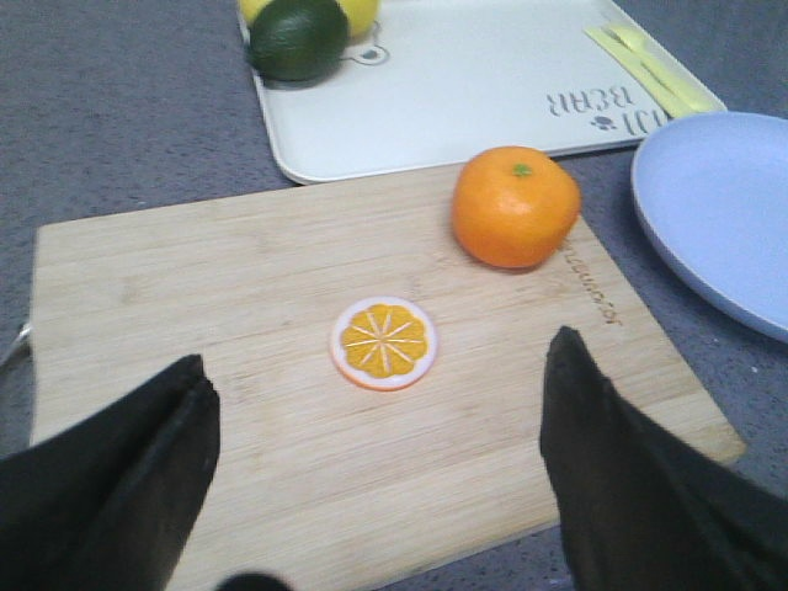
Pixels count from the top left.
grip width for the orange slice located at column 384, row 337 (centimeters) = 5.6
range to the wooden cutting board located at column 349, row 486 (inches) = 10.6
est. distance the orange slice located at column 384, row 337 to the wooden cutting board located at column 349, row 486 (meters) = 0.079
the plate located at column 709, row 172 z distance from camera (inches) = 18.2
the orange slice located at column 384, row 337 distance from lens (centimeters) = 32.0
